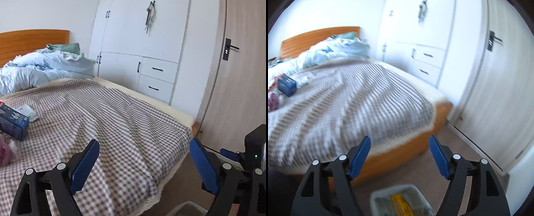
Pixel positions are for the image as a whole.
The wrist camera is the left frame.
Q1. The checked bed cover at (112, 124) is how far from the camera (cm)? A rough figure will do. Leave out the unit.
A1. 48

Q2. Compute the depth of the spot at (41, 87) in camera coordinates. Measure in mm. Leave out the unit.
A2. 617

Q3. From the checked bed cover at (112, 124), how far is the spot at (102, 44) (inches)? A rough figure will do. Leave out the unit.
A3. 68

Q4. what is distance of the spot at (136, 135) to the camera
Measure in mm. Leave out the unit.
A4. 427

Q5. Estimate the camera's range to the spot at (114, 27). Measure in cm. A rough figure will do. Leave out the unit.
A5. 154

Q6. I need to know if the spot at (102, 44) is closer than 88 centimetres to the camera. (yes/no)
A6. no

